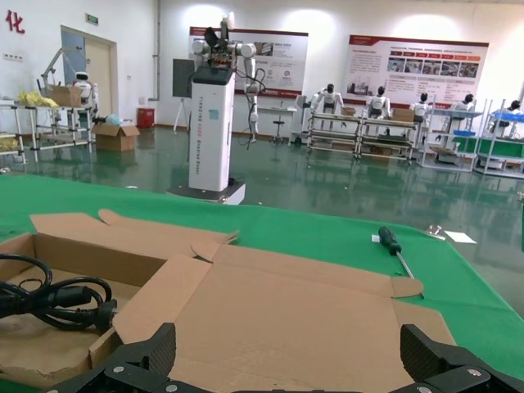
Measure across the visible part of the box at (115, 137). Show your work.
Real span ≈ 60.2 cm
Opposite edges: (96, 136), (135, 138)
Span in pixels = √((135 - 96)² + (138 - 136)²) = 39 px
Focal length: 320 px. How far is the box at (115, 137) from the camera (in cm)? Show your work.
Depth = focal length · real span / span in pixels = 320 · 60.2 / 39 = 493.9 cm
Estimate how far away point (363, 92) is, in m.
6.197
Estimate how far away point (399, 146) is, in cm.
584.0
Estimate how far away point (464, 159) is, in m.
5.668
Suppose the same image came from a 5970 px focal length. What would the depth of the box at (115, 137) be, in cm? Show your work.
Depth = focal length · real span / span in pixels = 5970 · 60.2 / 39 = 9215.2 cm
